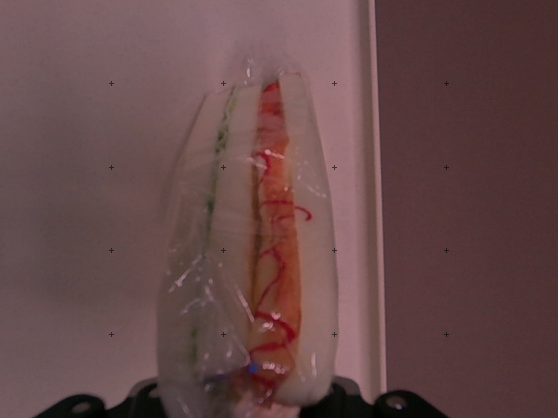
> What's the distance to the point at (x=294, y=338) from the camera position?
11.4 cm
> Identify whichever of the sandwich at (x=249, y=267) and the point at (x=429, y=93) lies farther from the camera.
the point at (x=429, y=93)
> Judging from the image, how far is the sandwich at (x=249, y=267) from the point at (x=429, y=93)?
16.7 cm
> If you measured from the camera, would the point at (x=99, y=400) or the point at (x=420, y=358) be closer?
the point at (x=99, y=400)
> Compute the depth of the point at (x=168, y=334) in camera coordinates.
11.7 cm
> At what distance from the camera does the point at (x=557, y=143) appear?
25.2 cm
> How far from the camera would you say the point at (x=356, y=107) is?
22.1 cm
